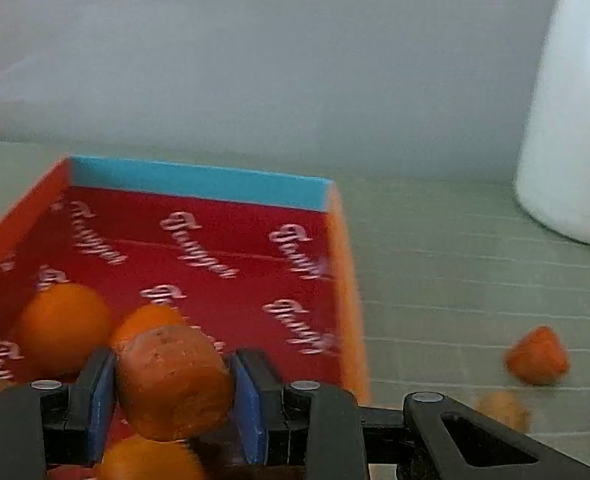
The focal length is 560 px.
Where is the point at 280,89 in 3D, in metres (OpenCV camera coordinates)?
(-0.011, -0.140, 0.513)

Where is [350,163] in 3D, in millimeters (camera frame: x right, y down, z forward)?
(55, -73, 543)

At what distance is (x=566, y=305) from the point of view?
0.355 meters

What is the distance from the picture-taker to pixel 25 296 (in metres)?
0.278

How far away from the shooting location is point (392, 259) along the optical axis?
38.4 centimetres

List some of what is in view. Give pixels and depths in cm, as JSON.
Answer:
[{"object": "orange persimmon-like fruit", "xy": [172, 384], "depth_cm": 11.9}, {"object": "small orange fruit", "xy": [538, 355], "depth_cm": 27.9}, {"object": "red box", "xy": [236, 234], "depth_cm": 35.2}]

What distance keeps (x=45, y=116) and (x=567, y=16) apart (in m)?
0.503

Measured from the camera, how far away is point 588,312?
0.350 meters

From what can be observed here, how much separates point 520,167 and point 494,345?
22.3 centimetres

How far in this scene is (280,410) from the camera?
0.347 ft

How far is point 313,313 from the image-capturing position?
315mm

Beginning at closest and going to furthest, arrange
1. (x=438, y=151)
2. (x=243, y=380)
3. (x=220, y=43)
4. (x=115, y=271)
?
1. (x=243, y=380)
2. (x=115, y=271)
3. (x=220, y=43)
4. (x=438, y=151)

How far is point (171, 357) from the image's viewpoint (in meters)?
0.123

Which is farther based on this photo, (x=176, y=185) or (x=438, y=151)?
(x=438, y=151)

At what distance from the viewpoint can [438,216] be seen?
450mm

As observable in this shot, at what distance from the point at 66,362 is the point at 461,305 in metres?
0.236

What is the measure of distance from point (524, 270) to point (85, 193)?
0.313 m

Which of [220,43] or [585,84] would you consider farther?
[220,43]
